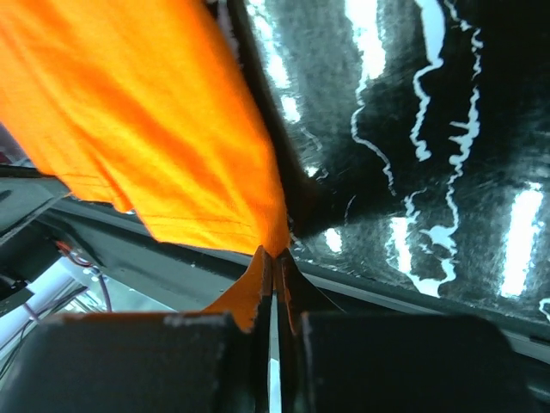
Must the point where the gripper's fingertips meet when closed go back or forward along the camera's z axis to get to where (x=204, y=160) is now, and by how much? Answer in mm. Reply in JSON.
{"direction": "back", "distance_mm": 19}

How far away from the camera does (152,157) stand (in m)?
0.144

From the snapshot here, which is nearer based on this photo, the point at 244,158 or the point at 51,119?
the point at 244,158

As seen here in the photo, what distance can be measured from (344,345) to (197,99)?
3.87 inches

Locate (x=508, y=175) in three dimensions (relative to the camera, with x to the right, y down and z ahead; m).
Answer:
(0.055, -0.008, 0.080)

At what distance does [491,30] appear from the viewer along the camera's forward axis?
0.205 feet

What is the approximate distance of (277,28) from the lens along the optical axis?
8.5 centimetres

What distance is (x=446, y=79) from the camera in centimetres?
7.2

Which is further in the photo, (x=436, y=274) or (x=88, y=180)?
(x=88, y=180)

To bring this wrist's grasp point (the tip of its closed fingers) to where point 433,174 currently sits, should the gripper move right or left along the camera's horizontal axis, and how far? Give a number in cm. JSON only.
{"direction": "right", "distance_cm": 4.4}

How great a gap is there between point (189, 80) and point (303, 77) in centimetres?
3.9

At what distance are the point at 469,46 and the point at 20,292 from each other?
497mm

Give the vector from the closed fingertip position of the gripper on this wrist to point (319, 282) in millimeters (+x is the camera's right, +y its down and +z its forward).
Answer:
(23, 18, 23)

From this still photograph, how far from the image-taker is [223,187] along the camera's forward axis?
134 mm

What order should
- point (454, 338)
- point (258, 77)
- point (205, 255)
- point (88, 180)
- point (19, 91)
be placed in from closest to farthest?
point (454, 338), point (258, 77), point (19, 91), point (88, 180), point (205, 255)

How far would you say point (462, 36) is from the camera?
65mm

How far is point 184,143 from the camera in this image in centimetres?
13.0

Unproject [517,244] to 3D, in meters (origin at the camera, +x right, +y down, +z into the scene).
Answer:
(0.066, 0.010, 0.092)

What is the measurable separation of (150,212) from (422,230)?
5.17 inches

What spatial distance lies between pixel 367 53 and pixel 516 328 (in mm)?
109

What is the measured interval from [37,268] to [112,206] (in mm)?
241

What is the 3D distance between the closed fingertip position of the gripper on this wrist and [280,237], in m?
0.020

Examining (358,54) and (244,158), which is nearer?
(358,54)

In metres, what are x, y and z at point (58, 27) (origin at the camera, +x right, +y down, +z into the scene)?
(-0.082, -0.068, 0.124)

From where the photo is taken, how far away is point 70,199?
31.7cm

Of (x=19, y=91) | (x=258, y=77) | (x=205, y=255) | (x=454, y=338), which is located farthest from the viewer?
(x=205, y=255)

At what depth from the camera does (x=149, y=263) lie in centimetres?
31.3
